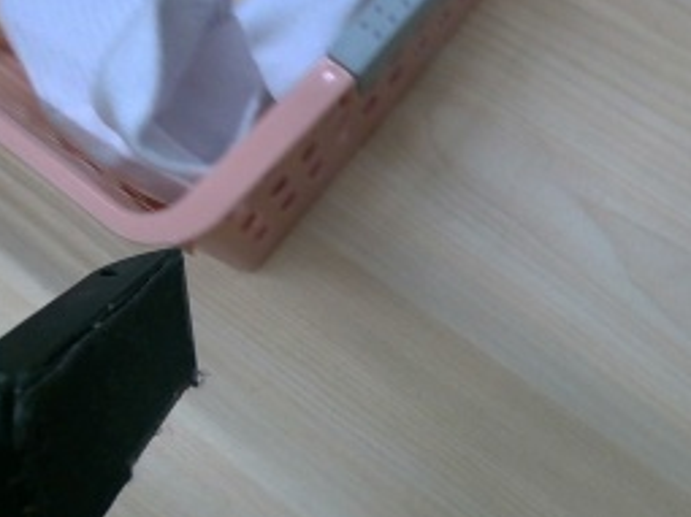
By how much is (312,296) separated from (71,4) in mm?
120

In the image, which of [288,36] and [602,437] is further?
[602,437]

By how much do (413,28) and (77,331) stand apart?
12.1 cm

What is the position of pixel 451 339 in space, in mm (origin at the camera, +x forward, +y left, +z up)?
(210, -38, -29)

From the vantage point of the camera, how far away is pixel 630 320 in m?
0.202

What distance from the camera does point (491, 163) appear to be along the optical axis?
22.2cm

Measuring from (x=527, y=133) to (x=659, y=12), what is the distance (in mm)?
82

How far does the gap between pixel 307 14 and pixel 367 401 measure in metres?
0.128

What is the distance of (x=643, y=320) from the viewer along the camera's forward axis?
20.2cm

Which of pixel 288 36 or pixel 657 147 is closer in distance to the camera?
pixel 288 36

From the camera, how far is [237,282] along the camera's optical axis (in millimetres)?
224

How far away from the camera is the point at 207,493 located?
209mm

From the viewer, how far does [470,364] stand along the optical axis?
0.207 meters

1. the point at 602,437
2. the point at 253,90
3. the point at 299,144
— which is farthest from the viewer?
the point at 602,437

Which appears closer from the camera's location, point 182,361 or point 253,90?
point 182,361

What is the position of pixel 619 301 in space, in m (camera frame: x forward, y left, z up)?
(0.204, -0.100, -0.016)

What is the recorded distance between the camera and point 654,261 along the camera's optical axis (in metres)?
0.206

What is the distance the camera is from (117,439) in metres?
0.074

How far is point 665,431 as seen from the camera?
19.3 centimetres

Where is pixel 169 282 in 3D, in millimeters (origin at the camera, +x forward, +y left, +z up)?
(84, 23, -3)

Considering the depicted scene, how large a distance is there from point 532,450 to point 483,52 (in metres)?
0.155

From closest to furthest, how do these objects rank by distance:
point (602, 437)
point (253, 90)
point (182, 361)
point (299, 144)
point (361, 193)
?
point (182, 361) < point (299, 144) < point (253, 90) < point (602, 437) < point (361, 193)

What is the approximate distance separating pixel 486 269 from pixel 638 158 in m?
0.075
